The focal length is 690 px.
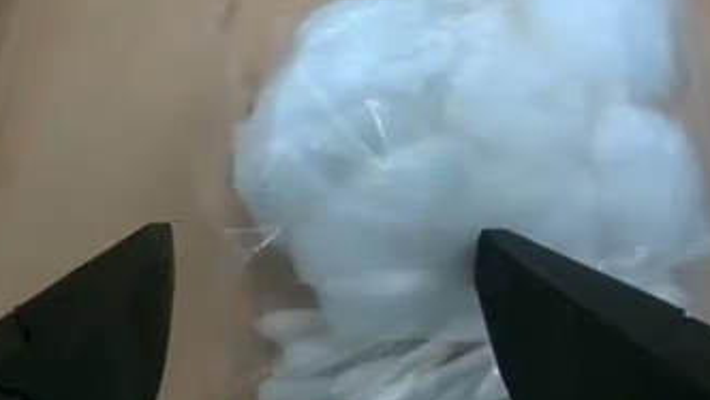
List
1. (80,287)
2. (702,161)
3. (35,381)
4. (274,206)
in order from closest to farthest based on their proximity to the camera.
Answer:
1. (35,381)
2. (80,287)
3. (274,206)
4. (702,161)

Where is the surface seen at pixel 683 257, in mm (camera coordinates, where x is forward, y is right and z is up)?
(122, 53, -9)

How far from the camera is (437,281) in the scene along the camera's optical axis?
11.1 centimetres

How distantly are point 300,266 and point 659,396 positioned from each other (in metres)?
0.053

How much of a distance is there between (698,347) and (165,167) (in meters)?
0.085

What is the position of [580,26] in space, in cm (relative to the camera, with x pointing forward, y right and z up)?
(11.4, 3.6, 2.8)

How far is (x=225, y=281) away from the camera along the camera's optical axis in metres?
0.124

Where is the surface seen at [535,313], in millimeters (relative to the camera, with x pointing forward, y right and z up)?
(93, 22, -14)

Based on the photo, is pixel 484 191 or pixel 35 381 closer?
pixel 35 381

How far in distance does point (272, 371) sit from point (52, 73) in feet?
0.212

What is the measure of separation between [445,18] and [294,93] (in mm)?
28

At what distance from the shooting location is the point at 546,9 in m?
0.114

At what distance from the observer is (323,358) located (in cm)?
11.4

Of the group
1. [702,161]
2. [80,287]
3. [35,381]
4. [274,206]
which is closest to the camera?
[35,381]

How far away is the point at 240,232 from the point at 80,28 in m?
0.047

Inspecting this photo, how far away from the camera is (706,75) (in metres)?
0.154

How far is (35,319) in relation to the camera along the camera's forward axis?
7.1 cm

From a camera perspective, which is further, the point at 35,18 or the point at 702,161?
the point at 702,161

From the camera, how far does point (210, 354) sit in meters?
0.123

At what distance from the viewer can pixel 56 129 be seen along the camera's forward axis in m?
0.117

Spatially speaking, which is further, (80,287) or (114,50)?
(114,50)

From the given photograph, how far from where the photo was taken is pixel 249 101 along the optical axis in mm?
127
